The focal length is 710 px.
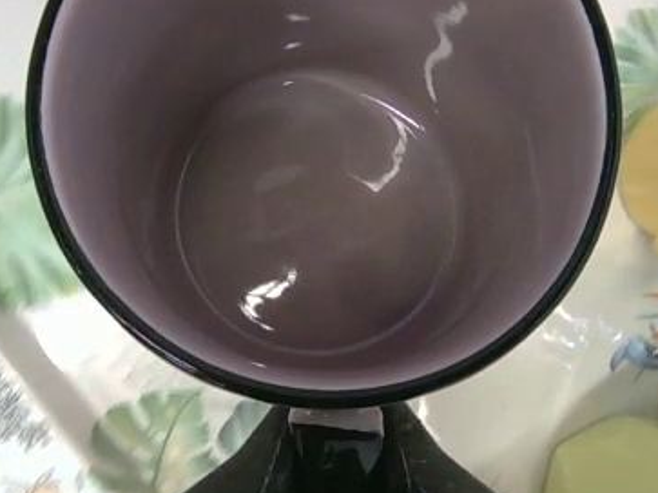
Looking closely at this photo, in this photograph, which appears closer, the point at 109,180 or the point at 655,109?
the point at 109,180

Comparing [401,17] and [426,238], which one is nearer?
[401,17]

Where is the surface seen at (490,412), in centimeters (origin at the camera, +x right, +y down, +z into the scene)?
(6.7, 6.9, 28.9)

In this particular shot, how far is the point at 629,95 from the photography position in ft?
0.982

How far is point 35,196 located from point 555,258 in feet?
0.610

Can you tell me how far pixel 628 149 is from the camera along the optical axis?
0.973 feet

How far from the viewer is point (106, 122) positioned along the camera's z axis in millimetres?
123

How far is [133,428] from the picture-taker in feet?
0.830

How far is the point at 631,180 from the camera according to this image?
0.292m

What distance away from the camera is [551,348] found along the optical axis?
29.7 centimetres

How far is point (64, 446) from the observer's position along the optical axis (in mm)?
252

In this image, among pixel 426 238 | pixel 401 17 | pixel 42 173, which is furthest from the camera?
pixel 426 238

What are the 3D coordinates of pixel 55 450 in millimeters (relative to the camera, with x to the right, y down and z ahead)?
(-99, 74, 252)

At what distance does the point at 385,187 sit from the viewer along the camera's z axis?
0.184m

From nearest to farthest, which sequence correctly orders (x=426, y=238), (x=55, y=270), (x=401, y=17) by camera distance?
(x=401, y=17) → (x=426, y=238) → (x=55, y=270)

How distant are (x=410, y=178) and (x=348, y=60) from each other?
35mm

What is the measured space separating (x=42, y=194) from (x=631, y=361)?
27.7 cm

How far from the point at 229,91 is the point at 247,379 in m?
0.082

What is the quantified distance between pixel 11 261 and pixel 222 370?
0.166 metres

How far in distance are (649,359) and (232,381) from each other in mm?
265

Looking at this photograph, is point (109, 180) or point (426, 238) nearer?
point (109, 180)

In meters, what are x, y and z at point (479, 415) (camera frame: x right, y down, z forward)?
(0.062, 0.070, 0.288)

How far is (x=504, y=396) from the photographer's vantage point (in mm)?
291
